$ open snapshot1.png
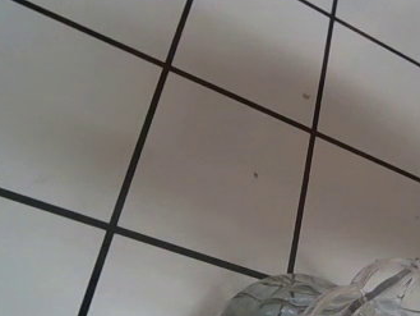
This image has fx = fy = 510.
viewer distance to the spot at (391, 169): 332 millimetres
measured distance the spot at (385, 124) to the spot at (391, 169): 34 millimetres
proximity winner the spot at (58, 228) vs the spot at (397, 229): the spot at (58, 228)
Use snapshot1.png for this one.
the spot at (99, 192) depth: 257 millimetres
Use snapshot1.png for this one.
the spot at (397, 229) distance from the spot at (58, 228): 206 millimetres
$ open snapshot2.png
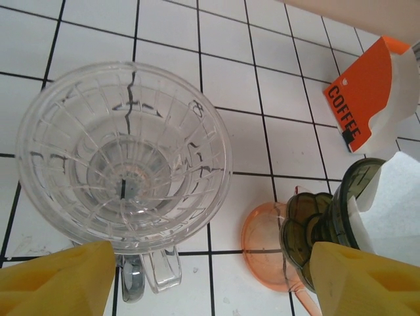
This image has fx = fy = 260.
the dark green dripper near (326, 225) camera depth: 204 millimetres
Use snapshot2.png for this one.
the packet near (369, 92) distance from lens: 393 millimetres
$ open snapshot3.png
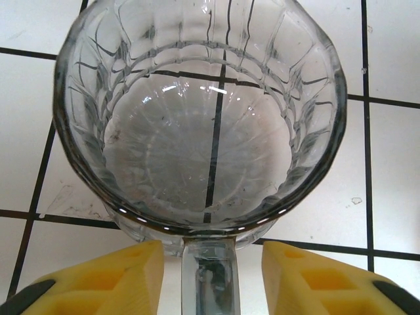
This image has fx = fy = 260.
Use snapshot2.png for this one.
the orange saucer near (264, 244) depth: 321 millimetres
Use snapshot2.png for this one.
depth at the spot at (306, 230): 241 millimetres
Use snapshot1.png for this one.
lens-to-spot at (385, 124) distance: 346 millimetres
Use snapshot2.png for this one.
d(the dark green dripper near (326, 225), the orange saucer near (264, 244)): 131 millimetres
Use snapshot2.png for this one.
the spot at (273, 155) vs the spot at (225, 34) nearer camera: the spot at (273, 155)
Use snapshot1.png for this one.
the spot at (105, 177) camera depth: 261 millimetres
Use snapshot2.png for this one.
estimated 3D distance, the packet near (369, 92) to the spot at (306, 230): 274 millimetres
